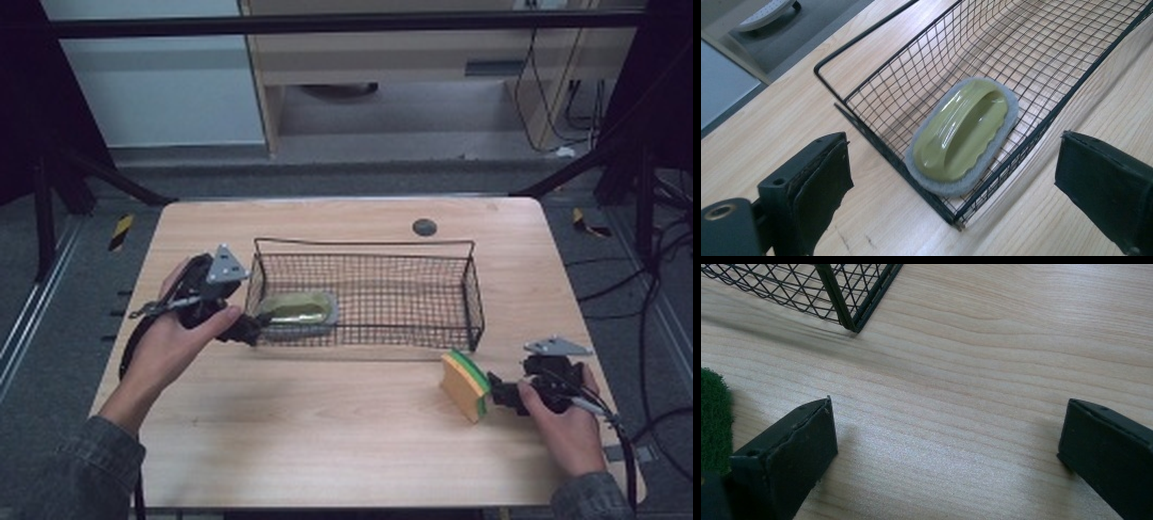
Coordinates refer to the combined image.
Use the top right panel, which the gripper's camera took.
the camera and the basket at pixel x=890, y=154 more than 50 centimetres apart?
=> no
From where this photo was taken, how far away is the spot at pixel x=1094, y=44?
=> approx. 27.2 centimetres
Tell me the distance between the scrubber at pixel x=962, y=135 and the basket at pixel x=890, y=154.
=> approx. 8.5 centimetres
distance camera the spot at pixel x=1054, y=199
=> approx. 20.9 centimetres
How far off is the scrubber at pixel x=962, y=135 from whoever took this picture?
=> approx. 21.5 centimetres
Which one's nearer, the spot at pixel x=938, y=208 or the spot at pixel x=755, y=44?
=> the spot at pixel x=938, y=208
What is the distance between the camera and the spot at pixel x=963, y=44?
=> approx. 31.5 centimetres
